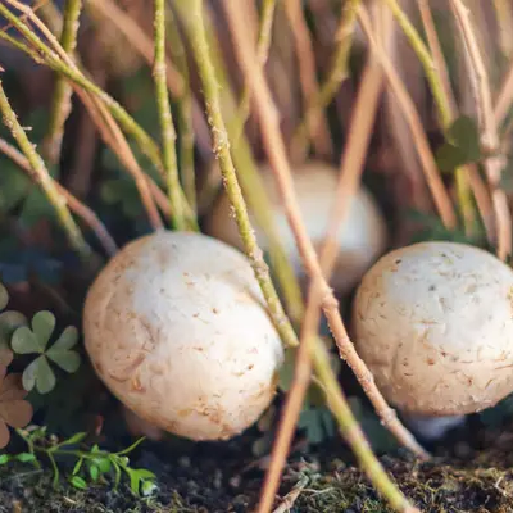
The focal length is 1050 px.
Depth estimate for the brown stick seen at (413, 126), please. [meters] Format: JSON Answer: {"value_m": 0.238}
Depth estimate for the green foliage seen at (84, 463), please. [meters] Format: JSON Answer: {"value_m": 0.221}
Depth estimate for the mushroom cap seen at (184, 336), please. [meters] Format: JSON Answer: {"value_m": 0.208}
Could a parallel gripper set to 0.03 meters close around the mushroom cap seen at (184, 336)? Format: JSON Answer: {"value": false}
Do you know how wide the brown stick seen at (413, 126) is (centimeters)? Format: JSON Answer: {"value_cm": 0.3}
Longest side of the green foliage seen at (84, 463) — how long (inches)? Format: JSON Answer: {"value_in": 1.3}
